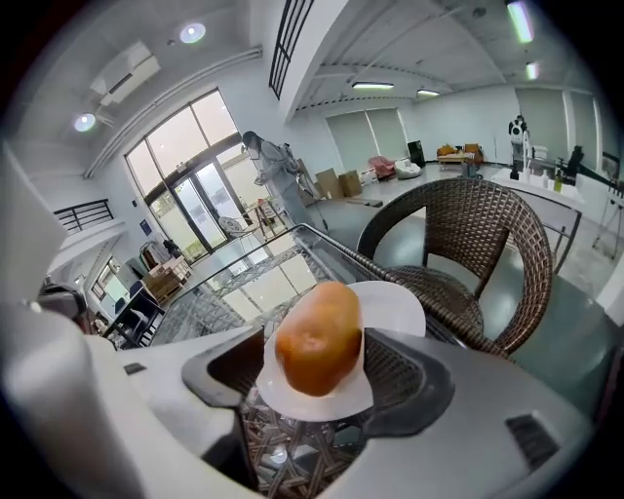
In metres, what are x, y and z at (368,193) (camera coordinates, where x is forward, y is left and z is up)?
(3.533, -1.444, 1.585)

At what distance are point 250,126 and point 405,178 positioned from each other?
4.288m

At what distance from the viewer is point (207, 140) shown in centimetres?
258.7

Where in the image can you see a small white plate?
(396, 305)

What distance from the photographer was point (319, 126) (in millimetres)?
3176

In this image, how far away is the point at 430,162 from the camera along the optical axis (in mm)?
4019

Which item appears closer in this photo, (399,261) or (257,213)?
(399,261)

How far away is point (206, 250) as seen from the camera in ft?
11.995

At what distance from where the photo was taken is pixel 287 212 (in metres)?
1.759

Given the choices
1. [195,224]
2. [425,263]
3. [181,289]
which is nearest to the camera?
[425,263]

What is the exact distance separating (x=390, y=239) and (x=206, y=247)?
4.351m

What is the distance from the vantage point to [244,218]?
3600mm

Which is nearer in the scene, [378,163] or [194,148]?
[194,148]

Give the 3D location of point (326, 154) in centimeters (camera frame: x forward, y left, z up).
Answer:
(355.5, -37.1, 272.8)

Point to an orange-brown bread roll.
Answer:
(320, 336)

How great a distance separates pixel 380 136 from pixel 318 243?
5.554 meters

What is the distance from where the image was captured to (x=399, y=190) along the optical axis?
295.7 cm

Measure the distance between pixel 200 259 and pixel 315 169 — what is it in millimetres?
4124

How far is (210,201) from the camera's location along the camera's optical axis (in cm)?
322.3
